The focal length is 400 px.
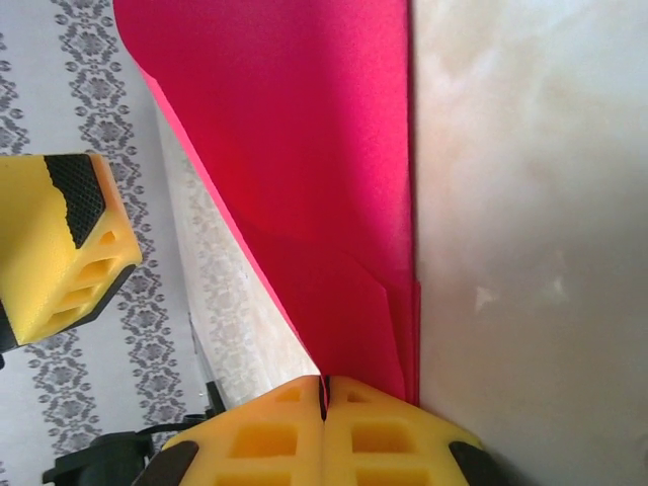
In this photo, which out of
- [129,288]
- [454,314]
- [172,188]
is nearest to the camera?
[454,314]

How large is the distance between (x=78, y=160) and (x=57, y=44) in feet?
1.984

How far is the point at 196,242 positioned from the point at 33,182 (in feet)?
0.941

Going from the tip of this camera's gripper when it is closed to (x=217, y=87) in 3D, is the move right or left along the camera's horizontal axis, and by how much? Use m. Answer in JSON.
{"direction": "left", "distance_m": 0.020}

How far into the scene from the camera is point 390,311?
7.4cm

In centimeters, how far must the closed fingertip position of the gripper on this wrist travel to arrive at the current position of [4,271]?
9.7

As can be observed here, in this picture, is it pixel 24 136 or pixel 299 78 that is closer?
pixel 299 78

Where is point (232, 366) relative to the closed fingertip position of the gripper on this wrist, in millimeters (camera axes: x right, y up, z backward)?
(-73, -58, -219)

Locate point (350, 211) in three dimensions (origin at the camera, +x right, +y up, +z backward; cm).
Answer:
(0.5, 0.7, -7.3)

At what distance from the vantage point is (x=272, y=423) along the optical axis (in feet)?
0.229

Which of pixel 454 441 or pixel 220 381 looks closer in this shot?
pixel 454 441

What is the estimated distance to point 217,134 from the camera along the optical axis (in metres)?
0.077

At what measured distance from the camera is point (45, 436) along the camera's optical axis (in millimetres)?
595

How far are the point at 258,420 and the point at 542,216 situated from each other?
56 millimetres

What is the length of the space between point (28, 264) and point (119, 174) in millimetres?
555

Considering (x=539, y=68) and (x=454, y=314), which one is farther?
(x=454, y=314)

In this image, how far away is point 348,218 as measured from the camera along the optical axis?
7.4 cm

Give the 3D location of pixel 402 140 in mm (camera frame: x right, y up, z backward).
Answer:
(13, 17, -64)

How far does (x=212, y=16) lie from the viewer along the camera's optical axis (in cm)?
7.0

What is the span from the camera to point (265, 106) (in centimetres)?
7.4

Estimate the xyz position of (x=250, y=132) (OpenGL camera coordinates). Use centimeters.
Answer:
(-1.4, 2.2, -7.6)

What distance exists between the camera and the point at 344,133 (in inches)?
2.74

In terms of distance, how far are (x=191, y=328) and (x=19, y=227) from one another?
0.602 metres

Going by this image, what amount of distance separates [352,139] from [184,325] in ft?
2.207

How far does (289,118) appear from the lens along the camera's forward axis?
73 mm

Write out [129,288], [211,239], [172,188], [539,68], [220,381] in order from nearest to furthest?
[539,68], [211,239], [220,381], [172,188], [129,288]

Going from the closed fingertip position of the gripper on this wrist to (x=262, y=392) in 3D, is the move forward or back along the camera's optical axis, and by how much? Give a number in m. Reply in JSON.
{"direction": "forward", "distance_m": 0.127}
